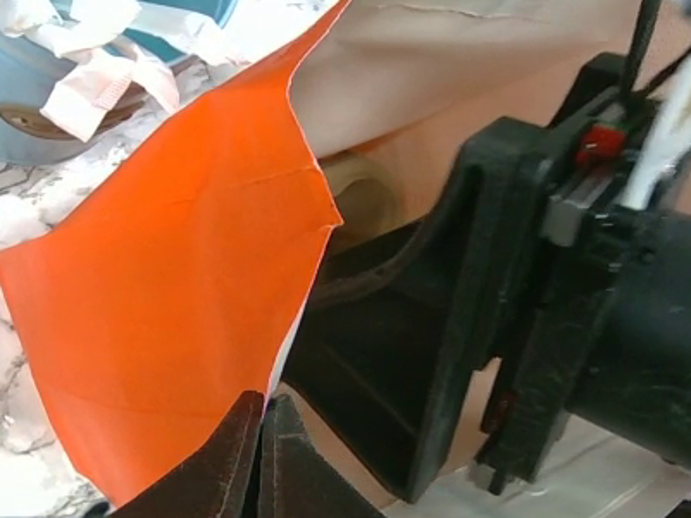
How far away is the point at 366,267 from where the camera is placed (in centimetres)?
23.6

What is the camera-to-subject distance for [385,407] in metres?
0.18

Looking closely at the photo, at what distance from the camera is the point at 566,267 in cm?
14.0

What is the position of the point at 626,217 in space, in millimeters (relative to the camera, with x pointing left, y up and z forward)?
(-53, 8, 133)

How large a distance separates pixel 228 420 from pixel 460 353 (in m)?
0.06

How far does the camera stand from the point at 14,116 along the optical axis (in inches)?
10.27

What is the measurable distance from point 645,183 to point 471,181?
0.03 meters

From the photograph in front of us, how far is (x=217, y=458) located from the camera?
0.330 feet

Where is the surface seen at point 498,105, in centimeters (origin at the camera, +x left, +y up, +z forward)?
(-6.7, 6.6, 30.9)

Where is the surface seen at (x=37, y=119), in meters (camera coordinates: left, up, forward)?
(0.120, 0.054, 0.259)

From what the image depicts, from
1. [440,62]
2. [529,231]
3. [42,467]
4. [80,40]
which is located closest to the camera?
[529,231]

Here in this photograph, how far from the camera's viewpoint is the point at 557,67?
0.28 metres

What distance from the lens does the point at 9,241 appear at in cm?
33.1

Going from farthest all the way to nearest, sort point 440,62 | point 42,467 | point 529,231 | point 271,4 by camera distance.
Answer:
1. point 271,4
2. point 42,467
3. point 440,62
4. point 529,231

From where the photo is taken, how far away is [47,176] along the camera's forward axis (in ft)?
1.13

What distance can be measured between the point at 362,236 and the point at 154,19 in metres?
0.21

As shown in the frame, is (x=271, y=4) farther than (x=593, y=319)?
Yes

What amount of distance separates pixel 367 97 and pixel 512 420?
0.17 m

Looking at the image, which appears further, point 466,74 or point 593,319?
point 466,74

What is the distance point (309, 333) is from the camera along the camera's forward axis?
19.8cm

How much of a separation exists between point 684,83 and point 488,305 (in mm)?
54

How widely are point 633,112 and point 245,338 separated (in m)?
0.10

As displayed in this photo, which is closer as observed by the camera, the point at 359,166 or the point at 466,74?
the point at 466,74
